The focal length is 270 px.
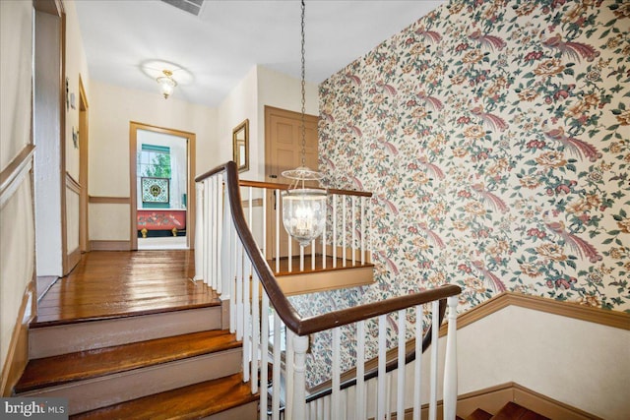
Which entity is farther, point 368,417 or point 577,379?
point 368,417

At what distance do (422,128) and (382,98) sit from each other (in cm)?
72

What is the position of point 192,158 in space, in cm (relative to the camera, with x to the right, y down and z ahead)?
(-214, -89, 478)

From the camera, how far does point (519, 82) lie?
200cm

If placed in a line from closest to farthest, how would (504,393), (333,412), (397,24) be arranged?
(333,412)
(504,393)
(397,24)

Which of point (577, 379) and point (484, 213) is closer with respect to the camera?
point (577, 379)

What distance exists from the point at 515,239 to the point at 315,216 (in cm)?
148

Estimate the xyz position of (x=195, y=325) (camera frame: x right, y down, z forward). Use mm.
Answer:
(-769, 740, 1758)

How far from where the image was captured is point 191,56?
11.2ft

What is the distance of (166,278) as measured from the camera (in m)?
2.40

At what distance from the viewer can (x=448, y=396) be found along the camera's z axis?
133cm

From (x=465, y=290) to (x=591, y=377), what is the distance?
84cm

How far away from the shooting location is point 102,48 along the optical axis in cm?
327

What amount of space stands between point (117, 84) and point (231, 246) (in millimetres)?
4035

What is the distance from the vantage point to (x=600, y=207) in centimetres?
165

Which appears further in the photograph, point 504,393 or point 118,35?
point 118,35

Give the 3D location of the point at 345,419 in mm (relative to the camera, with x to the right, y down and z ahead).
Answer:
(139, 973, 1269)

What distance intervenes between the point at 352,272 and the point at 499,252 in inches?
56.7

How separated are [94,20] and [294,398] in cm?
386

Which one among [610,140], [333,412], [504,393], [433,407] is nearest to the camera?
[333,412]

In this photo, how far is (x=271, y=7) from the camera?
260 centimetres

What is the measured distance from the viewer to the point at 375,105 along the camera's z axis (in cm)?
321

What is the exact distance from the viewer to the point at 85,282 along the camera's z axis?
2197 mm
